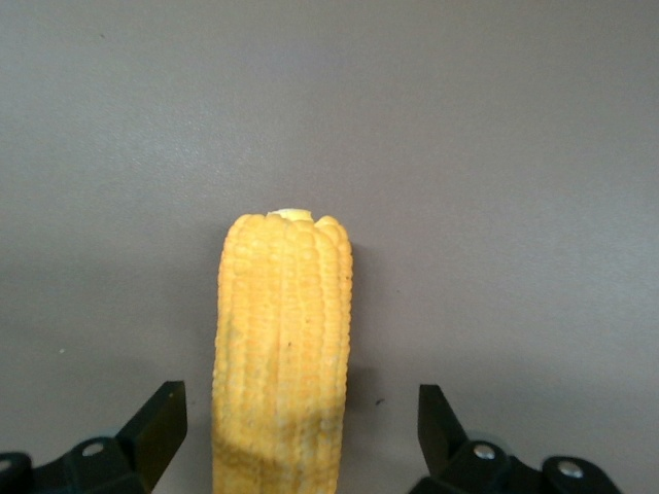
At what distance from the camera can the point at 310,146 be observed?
18.4 cm

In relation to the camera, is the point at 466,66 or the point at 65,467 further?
the point at 466,66

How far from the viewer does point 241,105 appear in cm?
18.5

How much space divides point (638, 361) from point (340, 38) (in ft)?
0.663

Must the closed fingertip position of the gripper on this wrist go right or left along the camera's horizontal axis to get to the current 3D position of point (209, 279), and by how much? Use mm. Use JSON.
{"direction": "left", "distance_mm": 45}

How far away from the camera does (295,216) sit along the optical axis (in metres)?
0.146

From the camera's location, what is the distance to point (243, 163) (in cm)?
18.4

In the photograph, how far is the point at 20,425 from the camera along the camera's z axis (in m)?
0.179

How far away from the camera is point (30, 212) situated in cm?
18.3

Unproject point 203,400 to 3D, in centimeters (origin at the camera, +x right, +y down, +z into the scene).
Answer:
(-5.8, 6.9, 17.9)

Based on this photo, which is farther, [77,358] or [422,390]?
[77,358]

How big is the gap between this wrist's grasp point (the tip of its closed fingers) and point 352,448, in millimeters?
39

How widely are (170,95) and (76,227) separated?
0.247ft

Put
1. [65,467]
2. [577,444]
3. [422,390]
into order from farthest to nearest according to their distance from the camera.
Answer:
[577,444]
[422,390]
[65,467]

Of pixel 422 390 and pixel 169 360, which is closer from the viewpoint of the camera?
pixel 422 390

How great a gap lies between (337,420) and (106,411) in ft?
0.362

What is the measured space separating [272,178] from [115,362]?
0.110 meters

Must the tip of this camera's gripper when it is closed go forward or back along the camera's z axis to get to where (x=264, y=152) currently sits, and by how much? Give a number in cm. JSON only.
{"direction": "forward", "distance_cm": 2.0}

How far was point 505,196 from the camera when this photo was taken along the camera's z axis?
0.600 ft

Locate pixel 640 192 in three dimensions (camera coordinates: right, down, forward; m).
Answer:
(0.143, -0.026, 0.182)

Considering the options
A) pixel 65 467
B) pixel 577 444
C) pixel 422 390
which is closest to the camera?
pixel 65 467

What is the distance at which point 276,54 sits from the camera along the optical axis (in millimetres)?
186

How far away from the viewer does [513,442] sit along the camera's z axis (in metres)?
0.178

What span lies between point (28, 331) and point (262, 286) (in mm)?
127

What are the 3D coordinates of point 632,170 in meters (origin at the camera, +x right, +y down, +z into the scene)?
(0.139, -0.036, 0.183)

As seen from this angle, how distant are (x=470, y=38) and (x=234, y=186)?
13.1cm

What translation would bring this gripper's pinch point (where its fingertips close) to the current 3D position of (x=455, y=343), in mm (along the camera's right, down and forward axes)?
(67, -17, 16)
